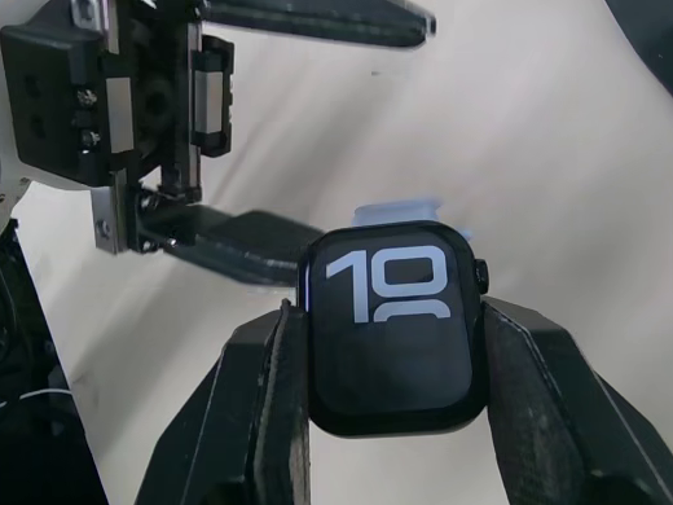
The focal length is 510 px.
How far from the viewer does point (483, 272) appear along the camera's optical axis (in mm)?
102

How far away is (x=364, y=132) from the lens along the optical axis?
0.248m

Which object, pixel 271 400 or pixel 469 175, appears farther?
pixel 469 175

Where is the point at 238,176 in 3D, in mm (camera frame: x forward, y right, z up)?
(298, -57, 44)

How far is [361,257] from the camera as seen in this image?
10.2cm

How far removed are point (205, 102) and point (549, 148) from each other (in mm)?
120

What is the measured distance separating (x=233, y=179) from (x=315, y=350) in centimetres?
22.1

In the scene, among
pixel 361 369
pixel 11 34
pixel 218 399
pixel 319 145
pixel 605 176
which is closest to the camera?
pixel 218 399

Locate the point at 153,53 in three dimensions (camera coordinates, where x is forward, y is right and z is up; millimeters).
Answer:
(140, -50, 54)

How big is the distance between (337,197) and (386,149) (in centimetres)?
3.2

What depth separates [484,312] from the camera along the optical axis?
9.4 cm

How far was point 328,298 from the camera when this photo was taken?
9.9 centimetres

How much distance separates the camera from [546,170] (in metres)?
0.182

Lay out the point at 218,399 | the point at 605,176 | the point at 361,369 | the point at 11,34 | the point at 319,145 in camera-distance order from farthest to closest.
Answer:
the point at 319,145, the point at 605,176, the point at 11,34, the point at 361,369, the point at 218,399

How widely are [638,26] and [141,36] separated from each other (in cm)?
15.8

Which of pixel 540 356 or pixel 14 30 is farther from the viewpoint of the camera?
pixel 14 30

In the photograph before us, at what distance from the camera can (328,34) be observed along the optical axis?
0.101 metres

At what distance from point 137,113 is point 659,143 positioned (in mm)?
158

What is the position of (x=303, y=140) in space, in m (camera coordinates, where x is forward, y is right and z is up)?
(0.274, -0.017, 0.060)

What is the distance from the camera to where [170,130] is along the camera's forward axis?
15.2 cm

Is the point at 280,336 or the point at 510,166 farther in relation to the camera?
the point at 510,166

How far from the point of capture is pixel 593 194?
0.552ft

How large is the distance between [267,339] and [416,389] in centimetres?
2.8
